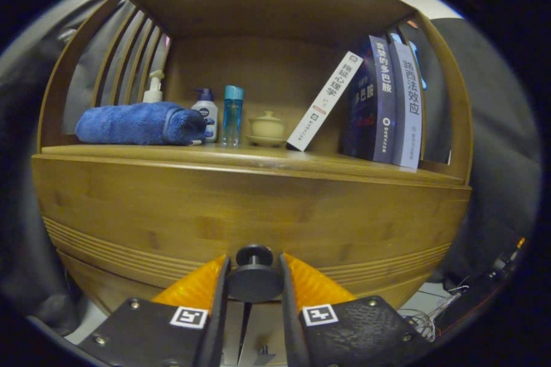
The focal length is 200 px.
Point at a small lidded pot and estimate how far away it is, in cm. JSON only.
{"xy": [267, 128], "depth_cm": 38.3}
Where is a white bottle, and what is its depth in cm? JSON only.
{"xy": [206, 109], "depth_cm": 40.8}
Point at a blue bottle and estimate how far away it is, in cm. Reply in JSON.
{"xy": [232, 114], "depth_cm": 40.6}
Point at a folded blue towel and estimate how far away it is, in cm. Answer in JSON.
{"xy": [138, 123], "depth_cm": 19.3}
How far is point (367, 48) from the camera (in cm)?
24.1
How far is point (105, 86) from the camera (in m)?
0.23
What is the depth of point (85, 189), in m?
0.14
